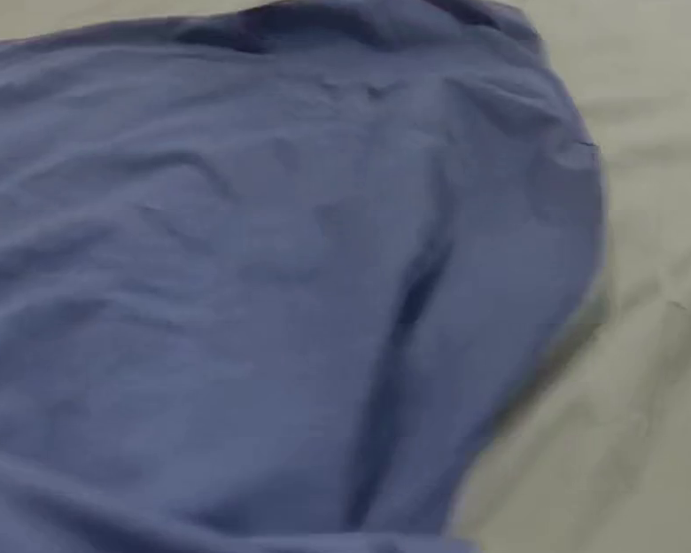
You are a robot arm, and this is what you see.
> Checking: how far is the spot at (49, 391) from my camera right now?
150 millimetres
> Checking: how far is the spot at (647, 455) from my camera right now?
132 millimetres
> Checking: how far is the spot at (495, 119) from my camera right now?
237 millimetres
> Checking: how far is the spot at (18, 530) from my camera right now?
99 millimetres
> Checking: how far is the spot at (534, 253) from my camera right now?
186 millimetres
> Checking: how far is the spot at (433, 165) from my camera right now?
217 millimetres
